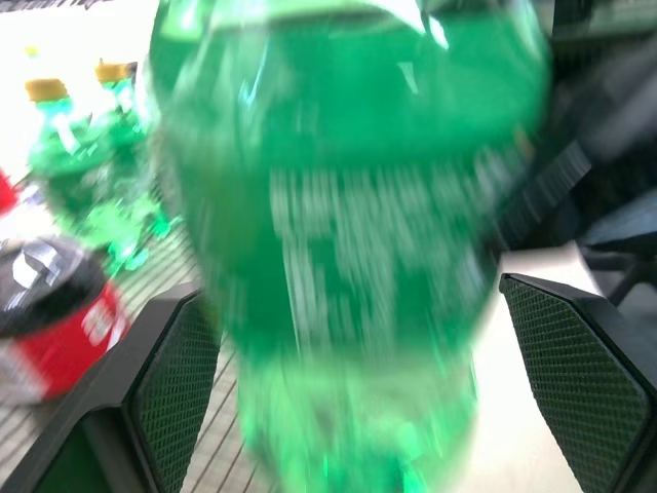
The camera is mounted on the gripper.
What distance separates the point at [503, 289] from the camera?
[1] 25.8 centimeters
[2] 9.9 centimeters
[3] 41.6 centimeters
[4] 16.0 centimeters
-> 2
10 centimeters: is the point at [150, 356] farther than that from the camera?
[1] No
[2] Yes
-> 1
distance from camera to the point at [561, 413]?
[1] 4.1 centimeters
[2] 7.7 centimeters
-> 2
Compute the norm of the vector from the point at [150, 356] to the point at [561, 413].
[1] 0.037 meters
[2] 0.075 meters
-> 2
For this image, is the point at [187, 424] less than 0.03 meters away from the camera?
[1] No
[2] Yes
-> 1
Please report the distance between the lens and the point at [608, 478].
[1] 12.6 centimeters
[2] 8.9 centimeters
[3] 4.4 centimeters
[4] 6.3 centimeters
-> 4
